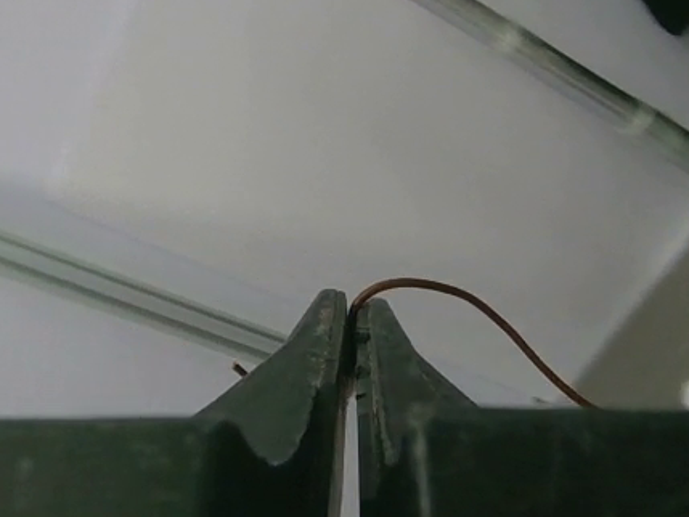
<question>What's the as-the-crow-flies distance from pixel (39, 215) to pixel (101, 170)? (Unit: inches) Just the number.</question>
<answer>3</answer>
<question>Pixel (683, 79) closer than pixel (232, 488)?</question>
<answer>no</answer>
<question>Work out how far pixel (572, 85) is from the camera's viewpoint. (Unit: inches) Just the number.</question>
<answer>16</answer>
<question>Work out how far pixel (591, 315) is from the camera's viewpoint. (Unit: inches) Just the number.</question>
<answer>30</answer>
